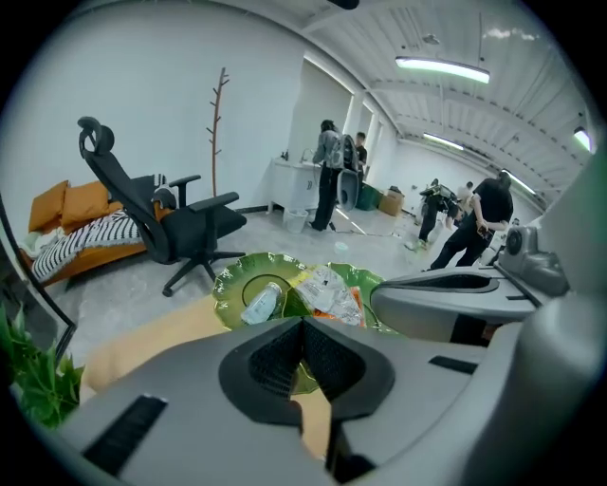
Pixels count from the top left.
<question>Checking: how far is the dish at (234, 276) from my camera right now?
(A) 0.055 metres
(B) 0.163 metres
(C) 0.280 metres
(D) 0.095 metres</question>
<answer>(C)</answer>
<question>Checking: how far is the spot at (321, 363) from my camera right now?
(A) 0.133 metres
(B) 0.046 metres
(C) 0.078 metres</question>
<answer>(C)</answer>
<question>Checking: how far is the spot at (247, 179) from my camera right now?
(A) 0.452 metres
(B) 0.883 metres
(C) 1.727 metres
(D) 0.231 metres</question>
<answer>(C)</answer>
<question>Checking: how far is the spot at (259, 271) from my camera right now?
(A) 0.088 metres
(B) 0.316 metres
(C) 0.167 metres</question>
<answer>(B)</answer>
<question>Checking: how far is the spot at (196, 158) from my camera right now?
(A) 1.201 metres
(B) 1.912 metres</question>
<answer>(A)</answer>
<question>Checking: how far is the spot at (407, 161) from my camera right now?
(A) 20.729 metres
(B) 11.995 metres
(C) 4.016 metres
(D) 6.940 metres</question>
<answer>(C)</answer>
